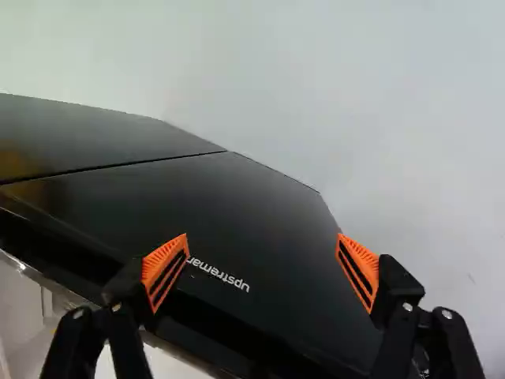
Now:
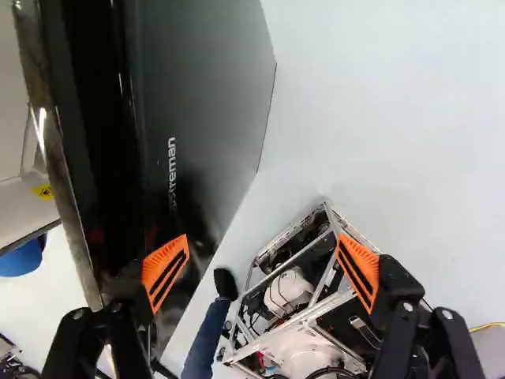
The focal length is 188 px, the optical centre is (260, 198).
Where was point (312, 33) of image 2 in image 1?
[255, 125]
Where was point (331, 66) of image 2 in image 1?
[277, 143]
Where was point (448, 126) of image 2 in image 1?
[400, 160]
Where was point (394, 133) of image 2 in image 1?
[353, 179]
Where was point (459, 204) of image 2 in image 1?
[447, 224]
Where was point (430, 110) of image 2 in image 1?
[376, 152]
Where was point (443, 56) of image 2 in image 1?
[369, 108]
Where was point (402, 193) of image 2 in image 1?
[384, 226]
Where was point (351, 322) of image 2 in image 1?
out of view
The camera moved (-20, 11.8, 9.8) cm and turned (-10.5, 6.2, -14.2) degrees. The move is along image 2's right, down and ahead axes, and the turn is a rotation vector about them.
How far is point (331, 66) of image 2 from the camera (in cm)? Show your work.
In image 1: (277, 143)
Lens distortion: small
Without the rotation = (277, 143) rotated by (10.5, -6.2, 14.2) degrees = (275, 108)
Parallax in x = 275 − 331 = -56 px
Pixels from centre = 275 − 260 = 15 px
Depth = (focal length × move right − pixels from centre × move ahead) ÷ parallax = (188 × (-20) − 15 × 9.8) ÷ (-56) = (-3760 − 147) ÷ (-56) = -3907 ÷ (-56) = 69.8 cm
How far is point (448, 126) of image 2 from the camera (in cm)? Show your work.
In image 1: (400, 160)
Lens distortion: too large to triangulate
Depth ≈ 73.2 cm
